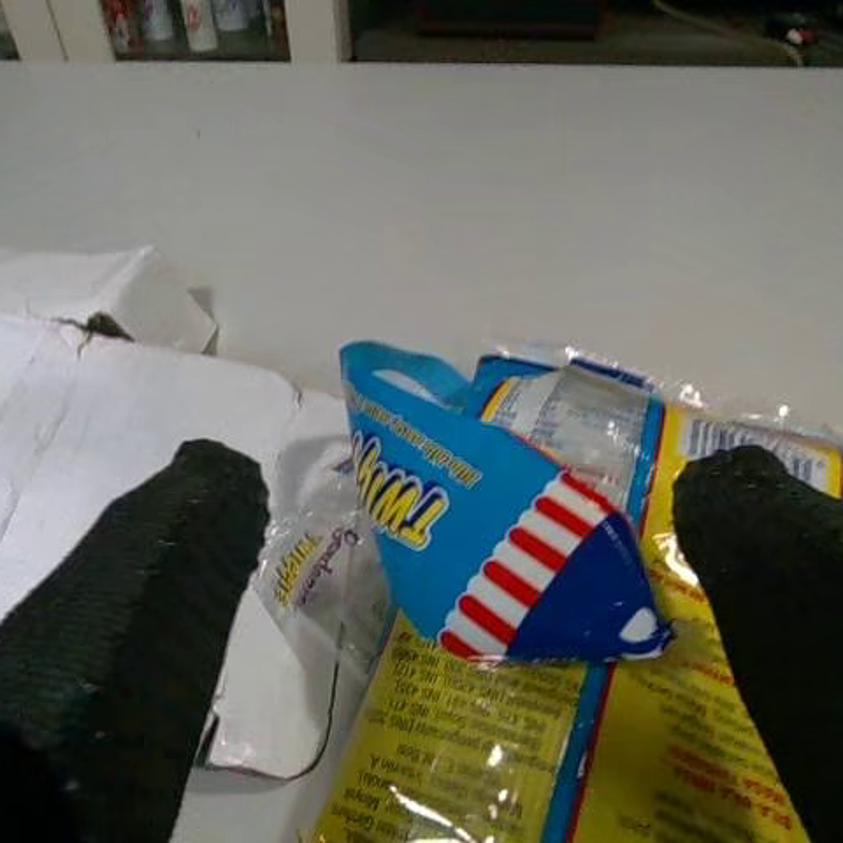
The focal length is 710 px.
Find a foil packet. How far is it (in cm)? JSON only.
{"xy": [568, 580], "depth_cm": 11.6}
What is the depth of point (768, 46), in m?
0.873
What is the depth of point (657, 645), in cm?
11.3
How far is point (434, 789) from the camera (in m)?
0.105
